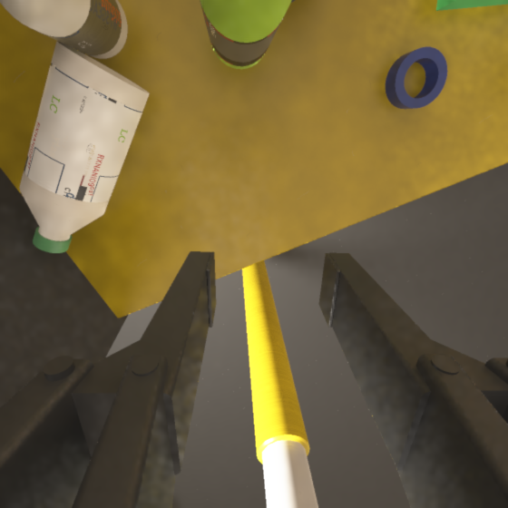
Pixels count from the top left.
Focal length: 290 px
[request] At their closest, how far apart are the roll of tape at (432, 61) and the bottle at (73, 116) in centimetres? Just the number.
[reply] 22.1
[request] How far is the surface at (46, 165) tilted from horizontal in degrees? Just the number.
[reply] 12
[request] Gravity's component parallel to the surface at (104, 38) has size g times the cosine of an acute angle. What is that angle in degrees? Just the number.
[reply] 0
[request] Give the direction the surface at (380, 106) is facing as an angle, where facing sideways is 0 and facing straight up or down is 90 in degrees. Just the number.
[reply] 90
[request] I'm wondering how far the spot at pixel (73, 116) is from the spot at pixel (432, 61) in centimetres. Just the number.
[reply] 30.7
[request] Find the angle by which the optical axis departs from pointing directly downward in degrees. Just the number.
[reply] 25
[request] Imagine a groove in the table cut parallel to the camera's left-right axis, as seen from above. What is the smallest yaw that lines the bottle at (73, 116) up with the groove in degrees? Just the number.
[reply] 60
